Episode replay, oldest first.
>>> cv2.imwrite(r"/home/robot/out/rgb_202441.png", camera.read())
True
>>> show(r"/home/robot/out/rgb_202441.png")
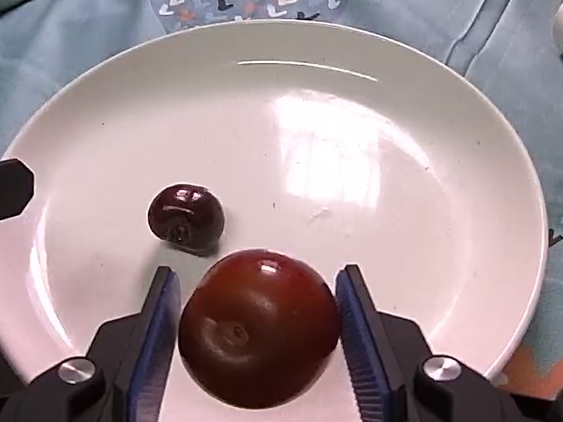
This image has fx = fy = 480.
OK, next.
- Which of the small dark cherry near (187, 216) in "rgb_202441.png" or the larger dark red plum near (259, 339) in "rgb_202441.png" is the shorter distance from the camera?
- The larger dark red plum
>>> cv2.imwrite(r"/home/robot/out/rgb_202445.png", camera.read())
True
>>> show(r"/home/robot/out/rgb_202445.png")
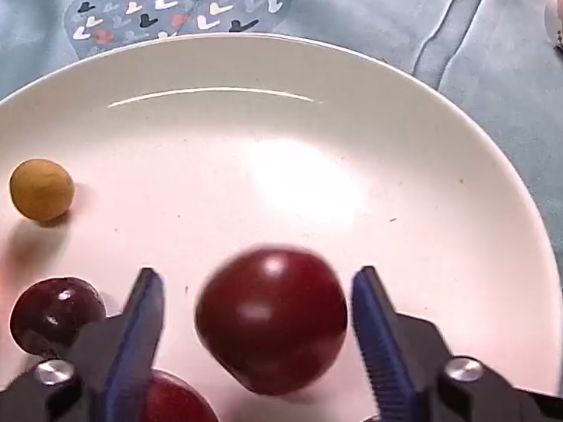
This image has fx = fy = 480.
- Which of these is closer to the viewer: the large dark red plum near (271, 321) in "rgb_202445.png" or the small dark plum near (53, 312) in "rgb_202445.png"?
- The large dark red plum
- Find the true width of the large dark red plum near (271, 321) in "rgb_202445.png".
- 0.036 m
